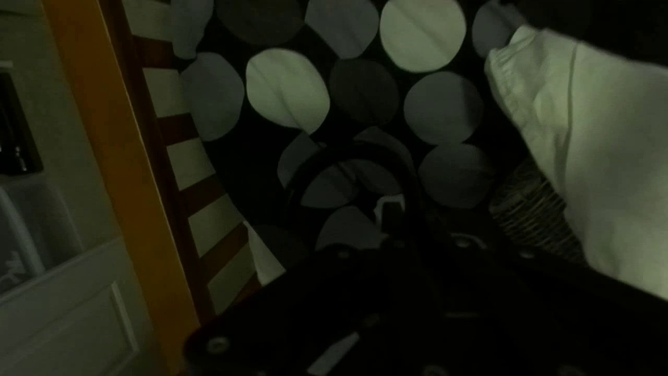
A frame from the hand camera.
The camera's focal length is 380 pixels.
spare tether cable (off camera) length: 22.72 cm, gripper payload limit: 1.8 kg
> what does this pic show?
Dark fabric with big grey and white dots next to a slatted wooden frame, with a white cloth on the right and black gripper parts in front.
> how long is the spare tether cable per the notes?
The spare tether cable is 22.72 cm long.
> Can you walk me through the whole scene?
It's a dim view over dark fabric printed with large grey and pale dots, with the black gripper hardware filling the bottom. An orange-brown wooden rail with slats runs down the left, and there's a pale panelled surface beyond it. On the right, a white cloth hangs over something that looks woven, like a basket.
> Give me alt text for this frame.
A dark gripper hovers over polka-dot fabric beside an orange-brown slatted wooden rail in a dim room.
> Is distance camera to the wooden bed rail at (x=125, y=172) smaller than 20 centimetres?
No
